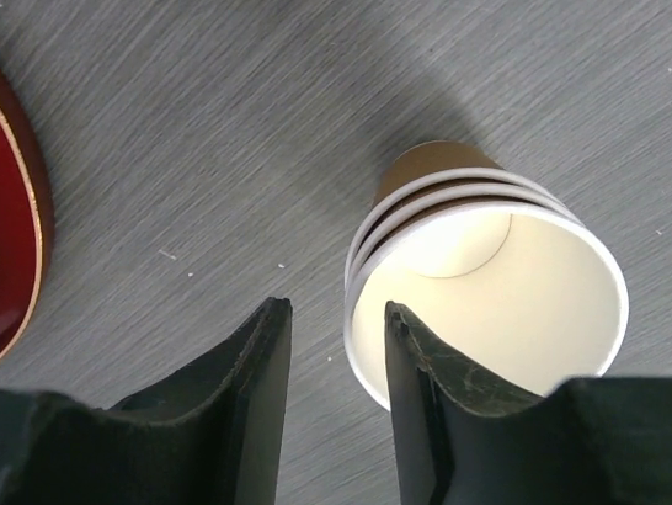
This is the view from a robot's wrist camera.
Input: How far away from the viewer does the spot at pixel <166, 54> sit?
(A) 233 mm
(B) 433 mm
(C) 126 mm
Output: A
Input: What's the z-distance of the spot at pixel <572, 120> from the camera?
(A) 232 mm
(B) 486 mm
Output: A
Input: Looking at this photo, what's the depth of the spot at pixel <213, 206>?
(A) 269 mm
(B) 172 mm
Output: A
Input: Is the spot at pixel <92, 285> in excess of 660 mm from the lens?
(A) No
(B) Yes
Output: A
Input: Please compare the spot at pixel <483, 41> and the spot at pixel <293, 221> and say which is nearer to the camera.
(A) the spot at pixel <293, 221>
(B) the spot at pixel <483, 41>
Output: B
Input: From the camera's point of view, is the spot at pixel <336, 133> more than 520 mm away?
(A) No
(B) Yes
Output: A
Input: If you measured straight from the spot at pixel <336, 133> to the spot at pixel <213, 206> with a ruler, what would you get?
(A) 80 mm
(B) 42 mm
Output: A
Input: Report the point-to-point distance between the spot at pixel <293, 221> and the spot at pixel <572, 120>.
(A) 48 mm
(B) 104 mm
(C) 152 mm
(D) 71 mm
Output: C
